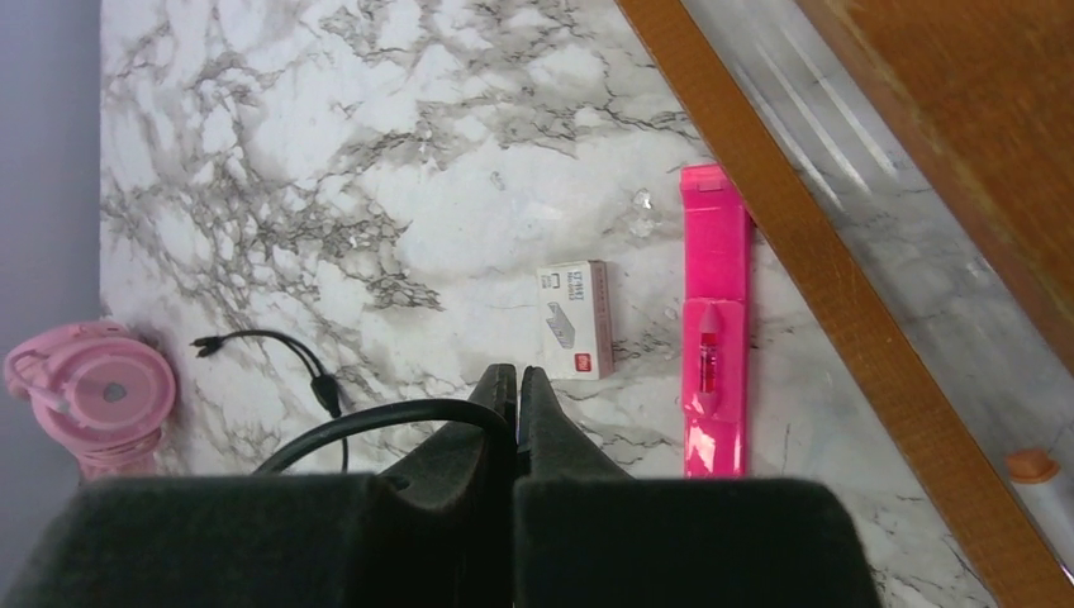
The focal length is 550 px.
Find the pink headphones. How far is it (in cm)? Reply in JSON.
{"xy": [95, 380], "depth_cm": 48.1}
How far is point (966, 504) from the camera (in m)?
0.171
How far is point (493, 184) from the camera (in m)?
0.299
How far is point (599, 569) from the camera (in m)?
0.030
